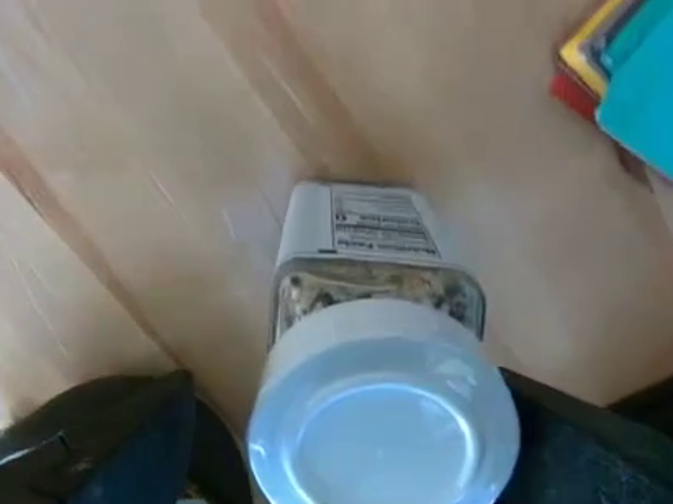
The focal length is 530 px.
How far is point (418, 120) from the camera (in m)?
0.166
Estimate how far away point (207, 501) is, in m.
0.147
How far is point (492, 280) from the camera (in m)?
0.189
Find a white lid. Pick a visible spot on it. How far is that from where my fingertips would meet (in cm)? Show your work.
Where the fingertips would meet: pixel (332, 392), depth ≈ 11.0 cm
White lid: pixel (383, 432), depth ≈ 8.0 cm
Ahead = object depth - fingertip depth = 8.0 - 11.0 = -3.0 cm
Right of the fingertips ≈ 0.5 cm
Down from the fingertips ≈ 0.1 cm
Distance = √(ahead² + right² + down²) = √((-3.0)² + 0.5² + 0.1²) = 3.0 cm
